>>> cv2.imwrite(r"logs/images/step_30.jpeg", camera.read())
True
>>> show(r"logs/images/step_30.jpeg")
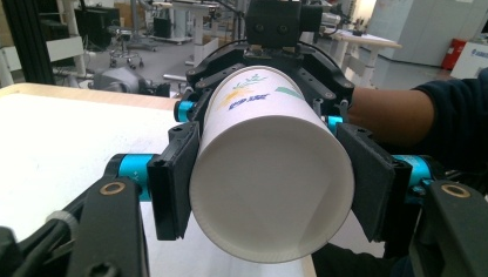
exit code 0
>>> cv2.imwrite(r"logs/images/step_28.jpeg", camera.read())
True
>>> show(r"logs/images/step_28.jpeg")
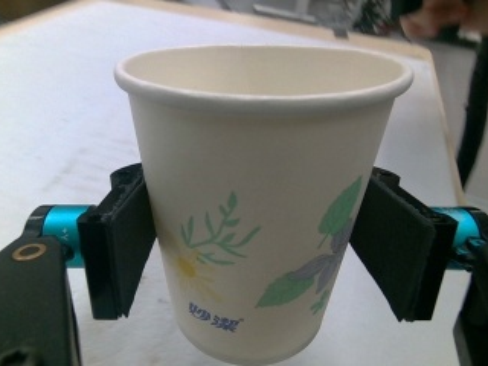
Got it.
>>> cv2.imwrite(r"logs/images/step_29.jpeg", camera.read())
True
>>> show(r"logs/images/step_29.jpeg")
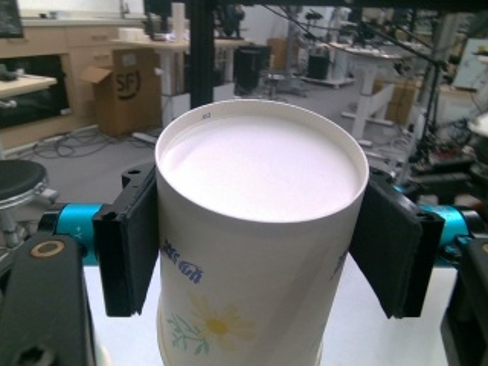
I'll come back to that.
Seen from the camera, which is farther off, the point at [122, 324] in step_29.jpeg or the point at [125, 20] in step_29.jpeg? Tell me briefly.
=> Farther: the point at [125, 20] in step_29.jpeg
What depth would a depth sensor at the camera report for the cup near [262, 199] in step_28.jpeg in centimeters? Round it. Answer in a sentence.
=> It's about 7 centimetres away.
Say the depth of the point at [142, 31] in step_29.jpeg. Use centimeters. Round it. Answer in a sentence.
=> It's 228 centimetres away.
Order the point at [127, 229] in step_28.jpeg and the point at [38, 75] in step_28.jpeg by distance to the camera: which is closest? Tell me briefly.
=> Should be the point at [127, 229] in step_28.jpeg.
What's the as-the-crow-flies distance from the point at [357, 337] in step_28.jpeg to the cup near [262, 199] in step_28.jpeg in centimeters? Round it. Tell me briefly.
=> Around 13 centimetres.
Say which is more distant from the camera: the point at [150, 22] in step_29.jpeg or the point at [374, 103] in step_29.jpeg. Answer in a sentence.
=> That's the point at [374, 103] in step_29.jpeg.
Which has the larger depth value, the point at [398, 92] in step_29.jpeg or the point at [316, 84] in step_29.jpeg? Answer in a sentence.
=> That would be the point at [316, 84] in step_29.jpeg.
